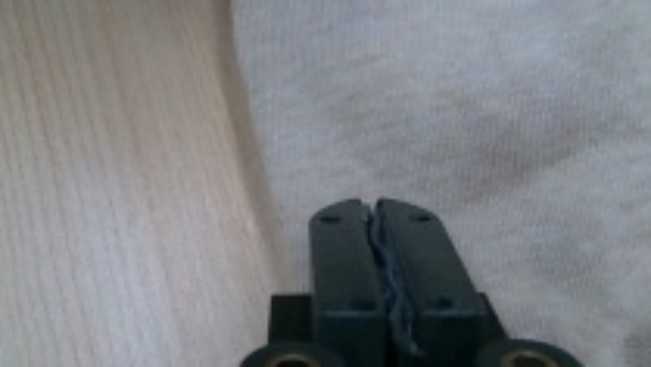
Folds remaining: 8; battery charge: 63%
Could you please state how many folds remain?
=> There are 8 folds remaining.
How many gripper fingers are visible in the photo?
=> Two gripper fingers are visible.
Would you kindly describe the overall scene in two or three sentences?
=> A pale, greyish-beige piece of fabric with soft creases lies on a light wood-grain surface, which is visible on the left. A black gripper extends into view from the bottom edge, with its jaws close together. The image is somewhat blurry.
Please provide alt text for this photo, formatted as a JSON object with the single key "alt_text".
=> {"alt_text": "A black gripper above pale fabric lying on a light wood-grain surface"}
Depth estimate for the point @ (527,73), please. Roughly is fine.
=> Approximately 126 millimetres.
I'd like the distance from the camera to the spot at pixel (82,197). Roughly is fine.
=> Estimated at 126 millimetres.
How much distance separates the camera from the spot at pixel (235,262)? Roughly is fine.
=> The depth is 118 millimetres.
